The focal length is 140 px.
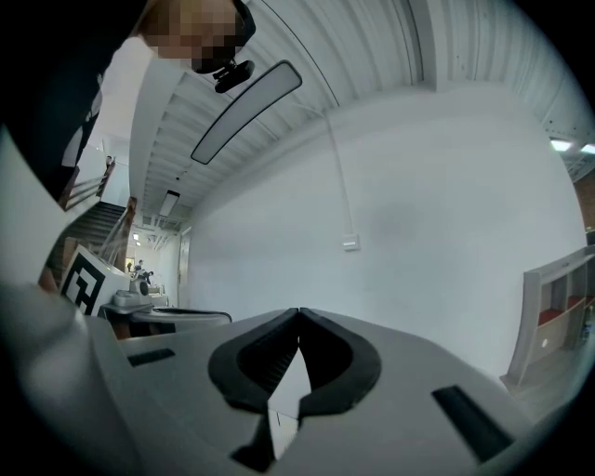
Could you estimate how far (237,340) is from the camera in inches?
2.34

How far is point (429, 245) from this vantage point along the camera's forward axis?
0.57m
